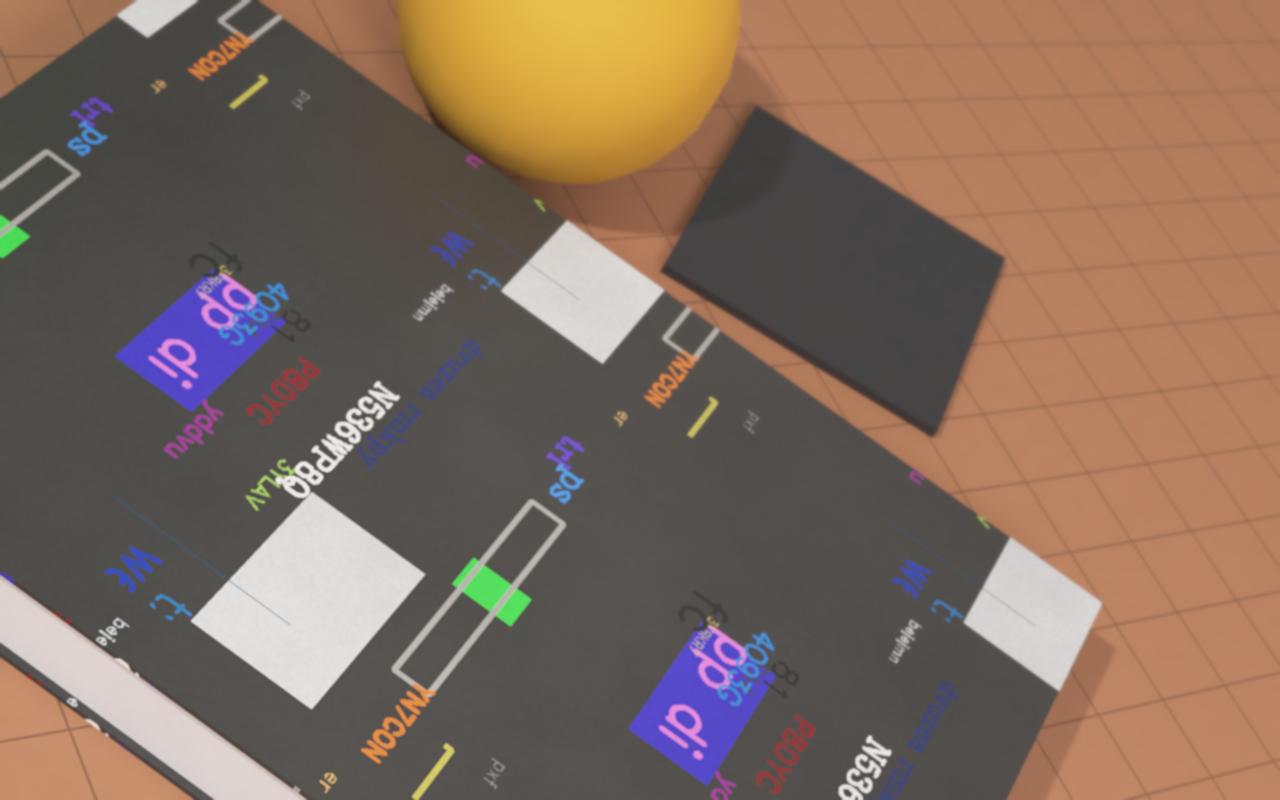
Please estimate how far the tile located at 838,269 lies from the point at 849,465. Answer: The distance separating the tile located at 838,269 and the point at 849,465 is roughly 7.1 centimetres.
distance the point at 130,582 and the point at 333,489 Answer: The vector from the point at 130,582 to the point at 333,489 has a length of 4.1 centimetres.
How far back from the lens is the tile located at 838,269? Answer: The distance between the lens and the tile located at 838,269 is 51.4 centimetres.
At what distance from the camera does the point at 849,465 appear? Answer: The estimated depth of the point at 849,465 from the camera is 45.4 centimetres.
